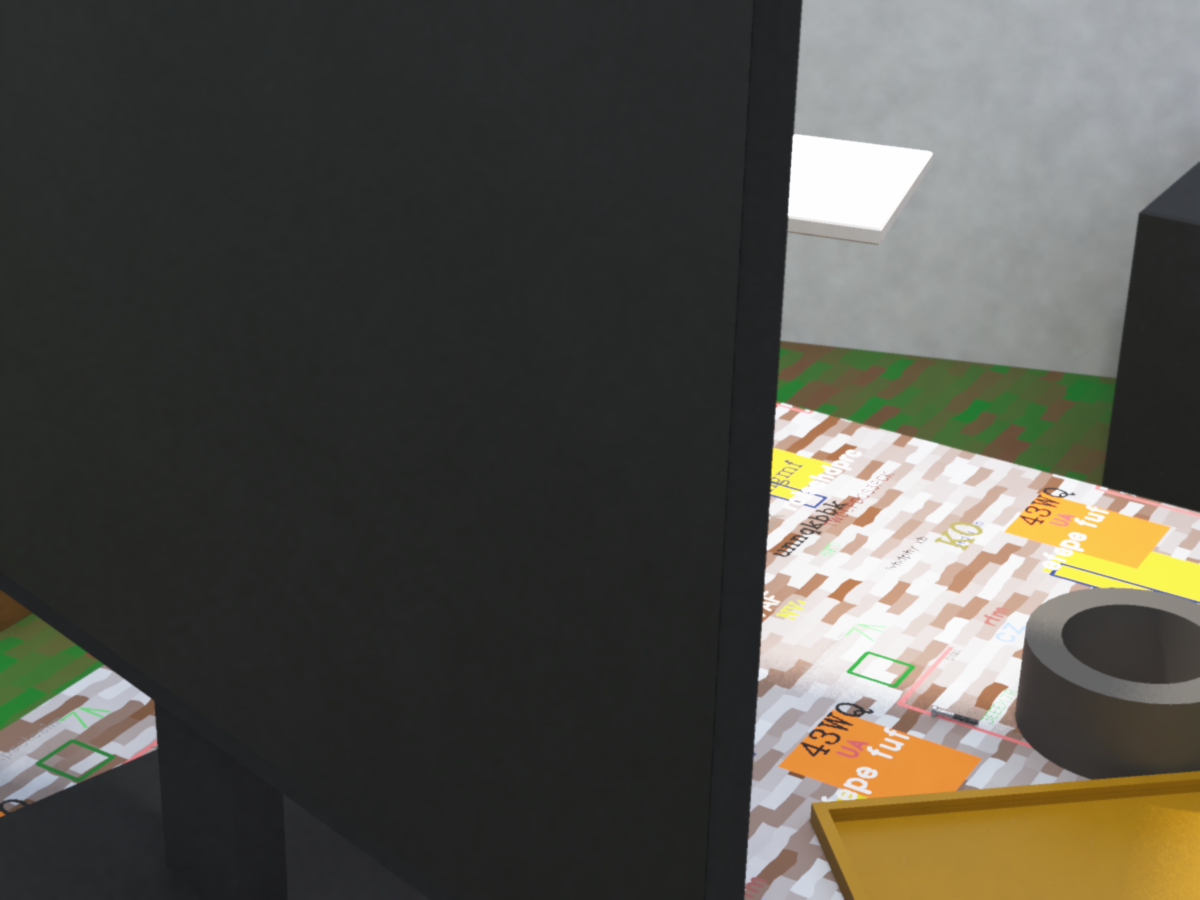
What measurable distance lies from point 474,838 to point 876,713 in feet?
1.300

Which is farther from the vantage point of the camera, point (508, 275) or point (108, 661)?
point (108, 661)

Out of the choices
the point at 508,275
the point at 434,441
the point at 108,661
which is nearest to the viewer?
the point at 508,275

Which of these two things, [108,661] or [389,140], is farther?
[108,661]

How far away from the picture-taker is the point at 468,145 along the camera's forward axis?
673 mm

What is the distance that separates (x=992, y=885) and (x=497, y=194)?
1.553ft

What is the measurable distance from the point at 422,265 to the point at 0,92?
257mm

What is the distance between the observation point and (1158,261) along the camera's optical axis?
303.4 cm

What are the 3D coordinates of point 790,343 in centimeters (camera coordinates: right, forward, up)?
(31.2, 370.2, 17.5)

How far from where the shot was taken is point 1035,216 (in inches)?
138.79

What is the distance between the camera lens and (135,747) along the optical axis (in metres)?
1.088

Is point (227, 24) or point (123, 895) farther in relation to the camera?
point (123, 895)

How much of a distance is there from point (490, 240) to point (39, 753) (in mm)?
512

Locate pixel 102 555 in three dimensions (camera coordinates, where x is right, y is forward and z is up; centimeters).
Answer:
(-20.4, 92.4, -4.3)

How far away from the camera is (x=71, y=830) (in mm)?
1009

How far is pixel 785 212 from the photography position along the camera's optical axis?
0.595 m

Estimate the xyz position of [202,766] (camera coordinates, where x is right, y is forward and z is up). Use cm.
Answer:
(-16.5, 93.5, -13.1)

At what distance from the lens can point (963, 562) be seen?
1277mm

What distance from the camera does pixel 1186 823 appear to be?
1.047m

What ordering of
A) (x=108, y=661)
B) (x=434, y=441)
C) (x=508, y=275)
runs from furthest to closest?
(x=108, y=661), (x=434, y=441), (x=508, y=275)

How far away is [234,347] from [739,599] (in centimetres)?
24.6

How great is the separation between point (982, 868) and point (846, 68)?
102.70 inches

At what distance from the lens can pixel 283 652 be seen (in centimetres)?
83.9
